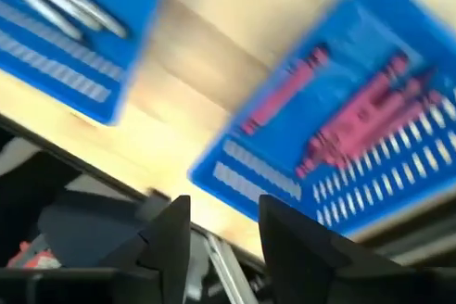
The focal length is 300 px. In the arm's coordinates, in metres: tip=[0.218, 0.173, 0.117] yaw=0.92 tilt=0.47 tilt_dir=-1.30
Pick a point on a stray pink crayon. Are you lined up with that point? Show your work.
Stray pink crayon: at (317, 59)
Where the gripper would land: (271, 61)
Offset right in the picture ~ 0.027 m
Offset up in the picture ~ 0.006 m
Picture right, in the arm's axes = (cos(yaw), sin(yaw)) = (cos(0.92), sin(0.92)) = (0.606, 0.796)
Picture up, in the arm's axes = (-sin(yaw), cos(yaw)) = (-0.796, 0.606)
Move = offset right * picture right + offset up * picture up = 0.027 * (0.606, 0.796) + 0.006 * (-0.796, 0.606) = (0.012, 0.025) m
New position = tip + move = (0.218, 0.173) + (0.012, 0.025) = (0.230, 0.198) m
Distance to move = sqrt(0.012**2 + 0.025**2) = 0.028 m
Lined up (within 0.02 m)? 0.028 >= 0.02, so no
